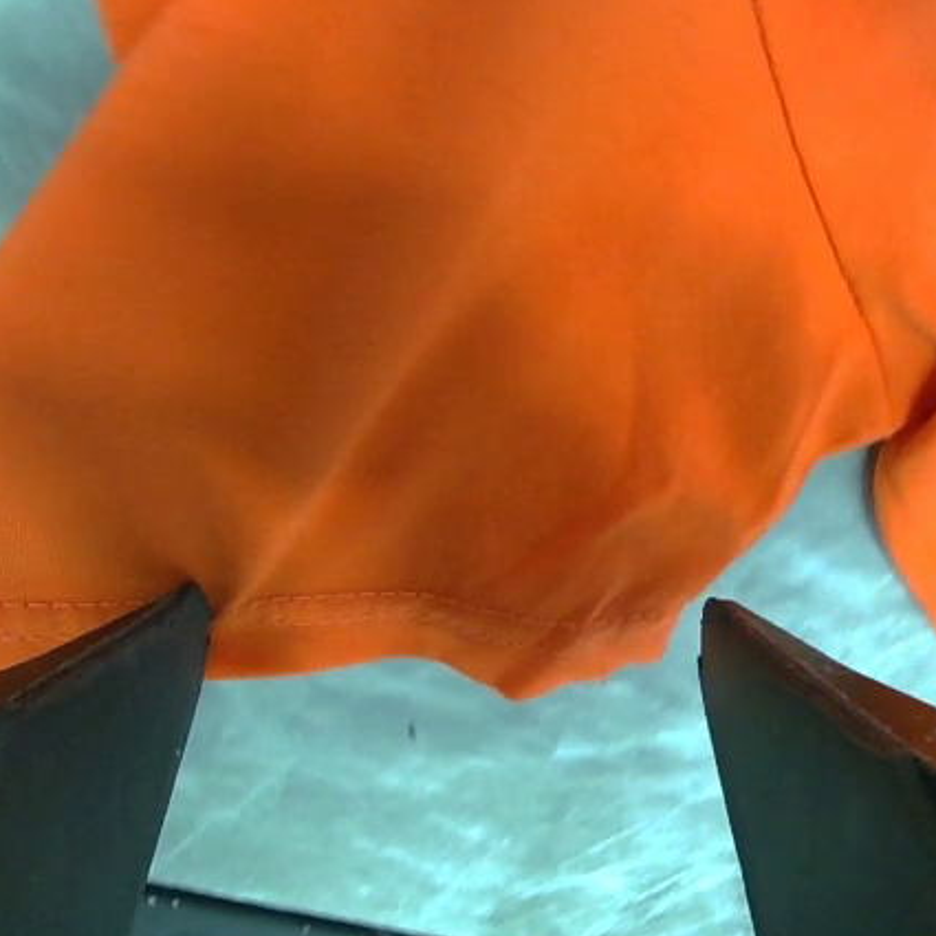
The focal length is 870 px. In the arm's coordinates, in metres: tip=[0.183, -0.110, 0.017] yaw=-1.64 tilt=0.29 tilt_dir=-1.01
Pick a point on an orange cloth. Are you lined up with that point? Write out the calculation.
Orange cloth: pixel (430, 316)
Spot straight below the gripper: (443, 590)
Error right in the picture ≈ 0.000 m
Error up in the picture ≈ 0.053 m
Picture right, in the arm's axes = (cos(yaw), sin(yaw)) = (cos(-1.64), sin(-1.64)) = (-0.069, -0.998)
Picture up, in the arm's axes = (-sin(yaw), cos(yaw)) = (0.998, -0.069)
Move = error right × picture right + error up × picture up = 0.000 × (-0.069, -0.998) + 0.053 × (0.998, -0.069) = (0.053, -0.004) m
New position = tip + move = (0.183, -0.110) + (0.053, -0.004) = (0.236, -0.114) m
Distance to move = √(0.053² + (-0.004)²) = 0.053 m
Lined up (within 0.02 m)? 0.053 ≥ 0.02, so no
